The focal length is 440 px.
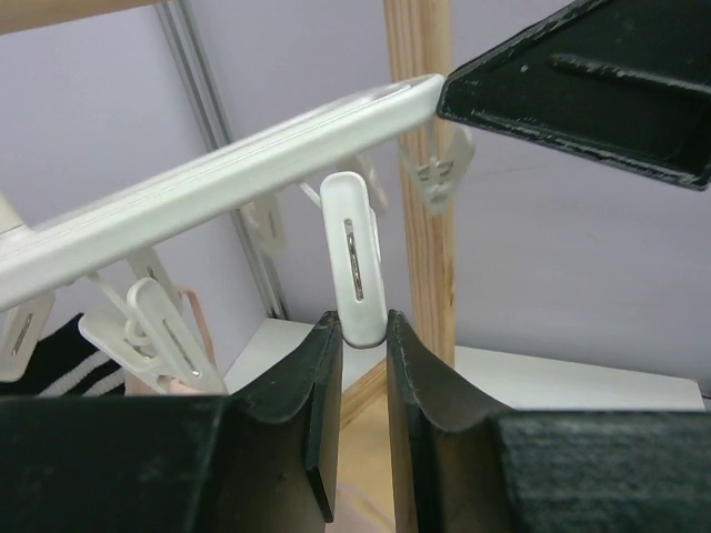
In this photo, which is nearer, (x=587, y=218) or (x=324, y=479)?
(x=324, y=479)

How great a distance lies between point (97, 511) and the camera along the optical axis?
0.03 metres

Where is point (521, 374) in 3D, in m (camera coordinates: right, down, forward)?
(0.241, 0.162, 0.649)

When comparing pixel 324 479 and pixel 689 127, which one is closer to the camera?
pixel 324 479

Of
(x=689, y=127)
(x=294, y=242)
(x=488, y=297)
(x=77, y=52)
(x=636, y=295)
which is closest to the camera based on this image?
(x=689, y=127)

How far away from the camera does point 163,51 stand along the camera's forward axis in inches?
22.40

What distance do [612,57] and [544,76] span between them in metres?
0.02

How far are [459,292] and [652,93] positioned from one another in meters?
0.57

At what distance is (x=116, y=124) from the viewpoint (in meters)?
0.52

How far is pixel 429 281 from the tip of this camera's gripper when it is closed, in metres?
0.28

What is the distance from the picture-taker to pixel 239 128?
0.65m

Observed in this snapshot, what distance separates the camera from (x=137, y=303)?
151mm

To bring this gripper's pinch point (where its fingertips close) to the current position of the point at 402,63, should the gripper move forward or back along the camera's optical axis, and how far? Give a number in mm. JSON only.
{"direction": "forward", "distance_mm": 165}

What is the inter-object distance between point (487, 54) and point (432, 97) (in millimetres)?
20

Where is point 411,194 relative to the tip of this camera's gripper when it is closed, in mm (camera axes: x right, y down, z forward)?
(43, -82, 227)

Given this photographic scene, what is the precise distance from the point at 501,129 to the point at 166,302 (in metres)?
0.13

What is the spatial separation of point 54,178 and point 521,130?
1.634ft

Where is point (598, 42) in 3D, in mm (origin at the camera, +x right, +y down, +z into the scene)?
(67, -63, 121)

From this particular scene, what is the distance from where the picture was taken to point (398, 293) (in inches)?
28.71

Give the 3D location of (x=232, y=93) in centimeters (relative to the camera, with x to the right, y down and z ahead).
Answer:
(-18.3, -24.7, 61.5)

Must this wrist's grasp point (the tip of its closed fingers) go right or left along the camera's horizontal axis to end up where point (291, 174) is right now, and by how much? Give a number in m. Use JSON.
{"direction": "left", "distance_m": 0.022}

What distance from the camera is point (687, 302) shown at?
1.825 feet

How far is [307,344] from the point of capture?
0.362ft

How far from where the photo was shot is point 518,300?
2.121 feet

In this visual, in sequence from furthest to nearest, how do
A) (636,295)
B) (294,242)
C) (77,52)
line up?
(294,242) > (636,295) > (77,52)

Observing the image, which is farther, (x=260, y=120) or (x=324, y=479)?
(x=260, y=120)

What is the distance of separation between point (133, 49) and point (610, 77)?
0.58 metres
